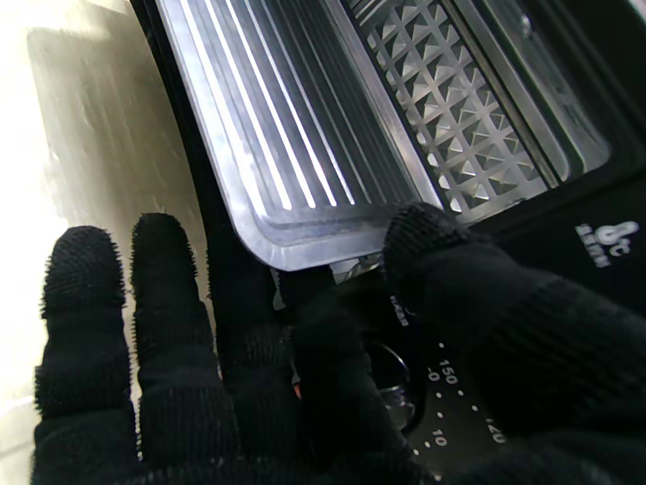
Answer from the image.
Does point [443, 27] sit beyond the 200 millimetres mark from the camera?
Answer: yes
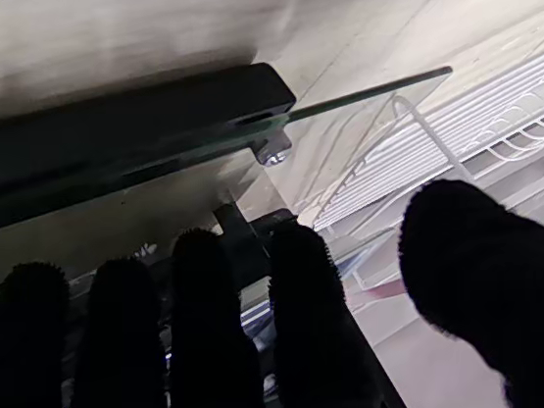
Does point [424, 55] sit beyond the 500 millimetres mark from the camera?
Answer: no
